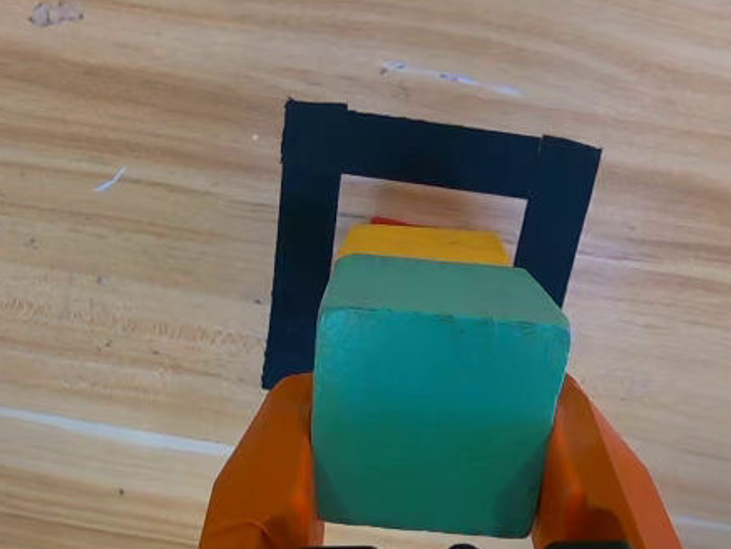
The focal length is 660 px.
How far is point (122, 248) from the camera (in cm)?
23.4
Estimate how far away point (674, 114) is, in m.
0.205
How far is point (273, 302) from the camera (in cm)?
23.7
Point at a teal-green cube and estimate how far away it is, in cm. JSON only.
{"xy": [440, 355], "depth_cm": 10.8}
